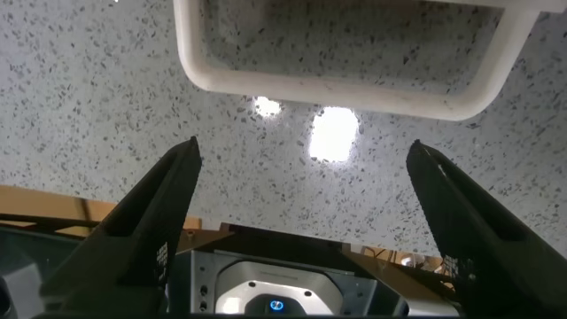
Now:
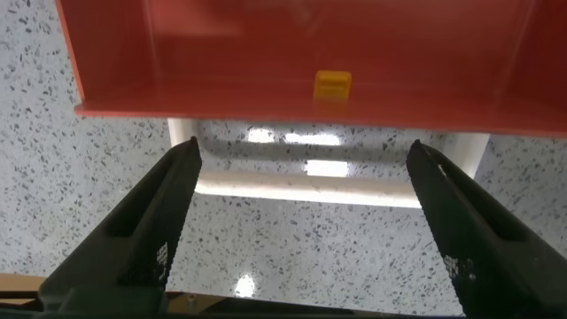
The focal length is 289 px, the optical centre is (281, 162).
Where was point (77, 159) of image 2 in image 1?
[75, 59]
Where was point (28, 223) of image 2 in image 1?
[26, 131]
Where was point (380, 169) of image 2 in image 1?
[397, 86]
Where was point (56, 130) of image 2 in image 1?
[52, 23]
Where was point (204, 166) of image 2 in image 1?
[209, 73]
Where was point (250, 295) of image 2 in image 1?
[250, 223]
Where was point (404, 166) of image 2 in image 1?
[424, 84]
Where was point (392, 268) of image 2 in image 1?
[398, 201]
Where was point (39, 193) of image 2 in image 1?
[36, 97]
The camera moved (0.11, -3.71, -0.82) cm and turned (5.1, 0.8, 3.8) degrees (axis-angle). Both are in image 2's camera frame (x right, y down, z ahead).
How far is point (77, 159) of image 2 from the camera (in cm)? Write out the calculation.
In image 1: (75, 59)
Lens distortion: small
Without the rotation = (75, 59) rotated by (-5.1, -0.8, -3.8) degrees = (69, 100)
Shift in y = 100 - 159 = -59 px
Pixels from centre = 100 - 162 = -62 px
Depth = (focal length * move down - pixels from centre * move ahead) / shift = (289 * (-3.71) - (-62) * (-0.82)) / (-59) = (-1072.19 - 50.84) / (-59) = -1123.03 / (-59) = 19.0 cm
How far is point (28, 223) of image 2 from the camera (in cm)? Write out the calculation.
In image 1: (26, 131)
Lens distortion: small
Without the rotation = (26, 131) rotated by (-5.1, -0.8, -3.8) degrees = (19, 174)
Shift in y = 174 - 223 = -49 px
Pixels from centre = 174 - 162 = 12 px
Depth = (focal length * move down - pixels from centre * move ahead) / shift = (289 * (-3.71) - 12 * (-0.82)) / (-49) = (-1072.19 - (-9.84)) / (-49) = -1062.35 / (-49) = 21.7 cm
